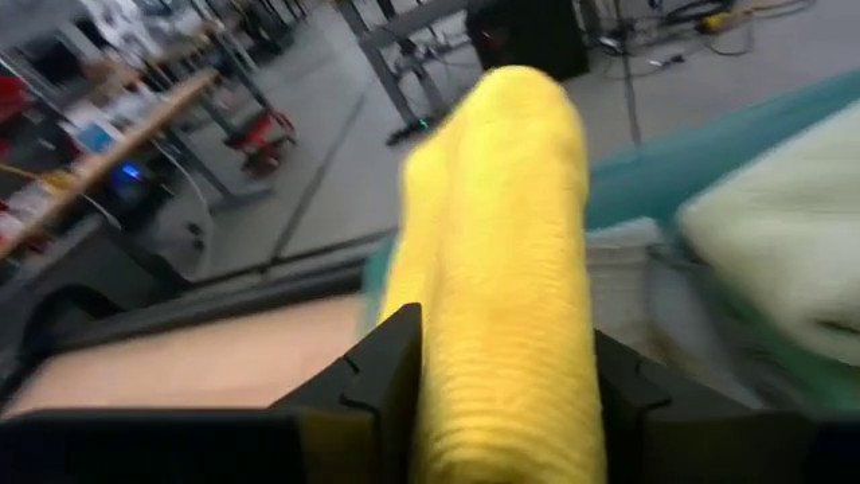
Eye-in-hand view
### Fingertips to the folded yellow towel at x=504, y=256: how far (inches)? Answer in a sentence.
The folded yellow towel at x=504, y=256 is located 1.2 inches from the end effector's fingertips.

